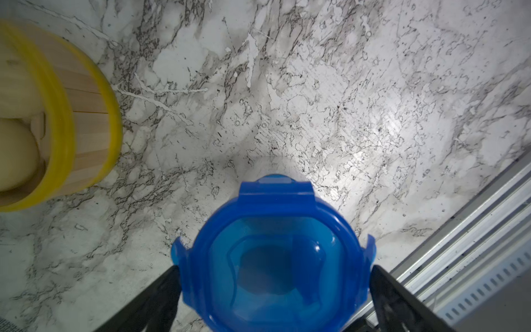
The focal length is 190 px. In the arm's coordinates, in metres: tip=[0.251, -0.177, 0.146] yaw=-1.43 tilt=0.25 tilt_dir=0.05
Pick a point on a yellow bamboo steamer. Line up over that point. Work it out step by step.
Yellow bamboo steamer: pixel (76, 130)
Where the gripper would land: (268, 187)
Gap right in the picture ≈ -0.168 m
Gap up in the picture ≈ 0.066 m
Picture right, in the arm's axes = (cos(yaw), sin(yaw)) = (cos(-1.43), sin(-1.43)) = (0.140, -0.990)
Picture up, in the arm's axes = (-sin(yaw), cos(yaw)) = (0.990, 0.140)
Move = gap right * picture right + gap up * picture up = -0.168 * (0.140, -0.990) + 0.066 * (0.990, 0.140) = (0.042, 0.176) m
Goal = tip + move = (0.251, -0.177) + (0.042, 0.176) = (0.293, -0.001) m
Length of the move = sqrt(0.042^2 + 0.176^2) = 0.181 m
Lined up before the move (within 0.02 m)? 0.181 >= 0.02, so no
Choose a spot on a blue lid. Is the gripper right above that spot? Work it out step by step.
Blue lid: pixel (305, 282)
Where the gripper would land: (268, 187)
Gap right in the picture ≈ 0.017 m
Gap up in the picture ≈ -0.004 m
Picture right, in the arm's axes = (cos(yaw), sin(yaw)) = (cos(-1.43), sin(-1.43)) = (0.140, -0.990)
Picture up, in the arm's axes = (-sin(yaw), cos(yaw)) = (0.990, 0.140)
Move = gap right * picture right + gap up * picture up = 0.017 * (0.140, -0.990) + (-0.004) * (0.990, 0.140) = (-0.002, -0.017) m
Goal = tip + move = (0.251, -0.177) + (-0.002, -0.017) = (0.249, -0.194) m
Length of the move = sqrt((-0.002)^2 + (-0.017)^2) = 0.017 m
Lined up (within 0.02 m)? 0.017 < 0.02, so yes
